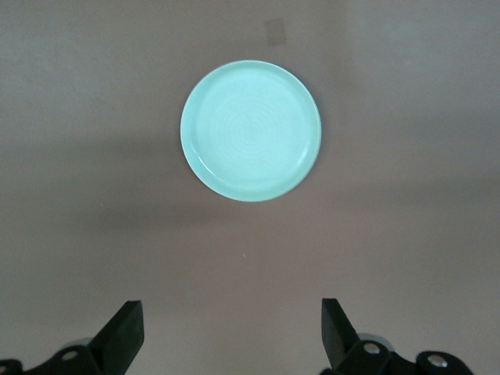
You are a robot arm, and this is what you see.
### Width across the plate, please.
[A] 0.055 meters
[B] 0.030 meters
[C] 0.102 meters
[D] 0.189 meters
D

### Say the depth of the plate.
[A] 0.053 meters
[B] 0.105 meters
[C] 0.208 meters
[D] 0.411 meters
D

